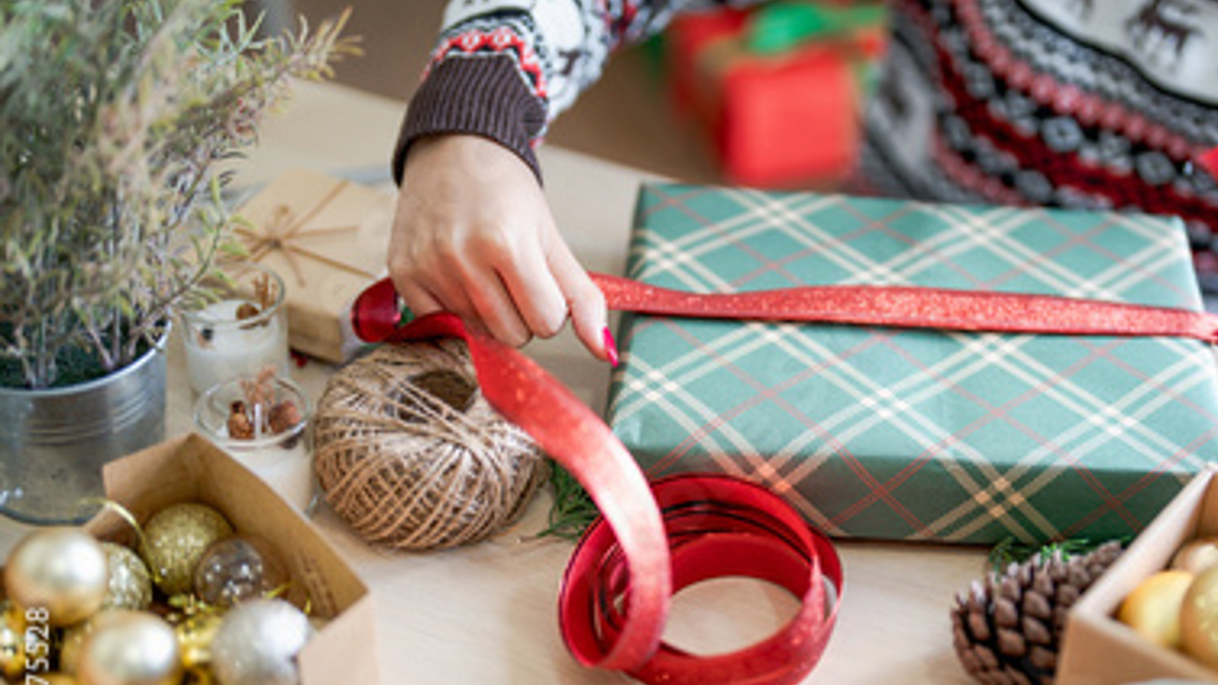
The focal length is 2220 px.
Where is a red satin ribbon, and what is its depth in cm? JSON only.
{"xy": [751, 512], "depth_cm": 108.1}
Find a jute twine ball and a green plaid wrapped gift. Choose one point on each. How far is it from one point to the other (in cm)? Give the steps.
Jute twine ball: pixel (421, 450), depth: about 105.0 cm
Green plaid wrapped gift: pixel (919, 386), depth: about 111.6 cm
Offset in the image plane: about 24.0 cm
Depth offset = 111.6 - 105.0 = 6.6 cm
Total distance = sqrt(offset in the image plane^2 + depth offset^2) = sqrt(24.0^2 + 6.6^2) = 24.9 cm
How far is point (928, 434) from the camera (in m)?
1.09
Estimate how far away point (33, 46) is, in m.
0.95
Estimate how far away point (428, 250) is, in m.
1.11
